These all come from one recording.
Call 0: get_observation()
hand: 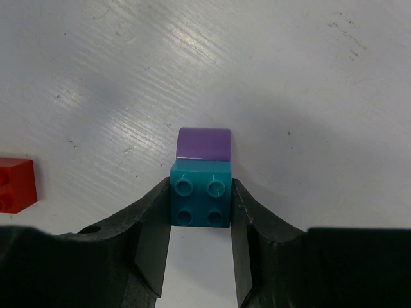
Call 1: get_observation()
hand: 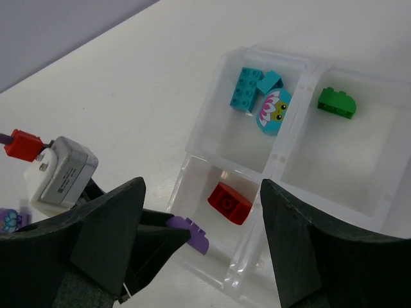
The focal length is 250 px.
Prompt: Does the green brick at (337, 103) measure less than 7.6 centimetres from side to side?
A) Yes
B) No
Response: A

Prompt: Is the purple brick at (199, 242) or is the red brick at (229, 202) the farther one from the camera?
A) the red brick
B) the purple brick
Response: A

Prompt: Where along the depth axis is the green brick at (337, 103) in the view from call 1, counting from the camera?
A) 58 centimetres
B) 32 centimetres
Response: B

